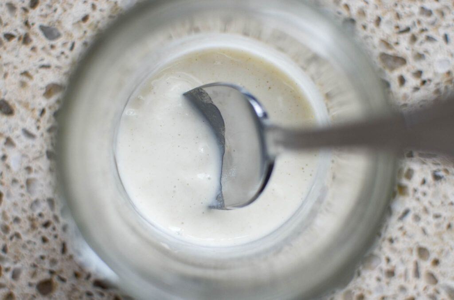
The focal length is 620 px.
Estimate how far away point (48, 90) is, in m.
0.199
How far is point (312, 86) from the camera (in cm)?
19.3
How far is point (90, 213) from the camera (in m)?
0.173
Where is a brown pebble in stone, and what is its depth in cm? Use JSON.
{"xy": [392, 61], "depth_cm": 20.4}
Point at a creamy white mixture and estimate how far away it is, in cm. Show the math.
Pixel: (193, 154)
Edge pixels: (181, 238), (237, 49)
Span in pixels = √((237 − 181)² + (238 − 49)²) = 197 px
Real span ≈ 6.0 cm
Depth = focal length × real span ÷ span in pixels = 620 × 6.0 ÷ 197 = 18.9 cm
